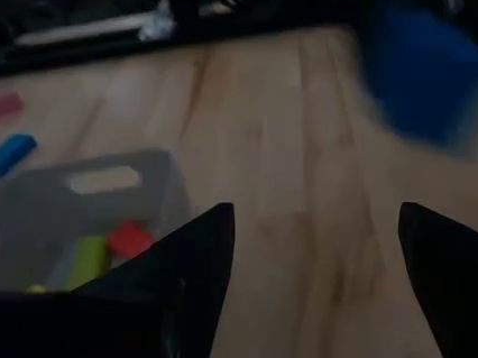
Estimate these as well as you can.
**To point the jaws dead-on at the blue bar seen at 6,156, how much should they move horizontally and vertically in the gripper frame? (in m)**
left 0.326 m, down 0.079 m

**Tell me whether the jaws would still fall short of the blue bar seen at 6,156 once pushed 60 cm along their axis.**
no

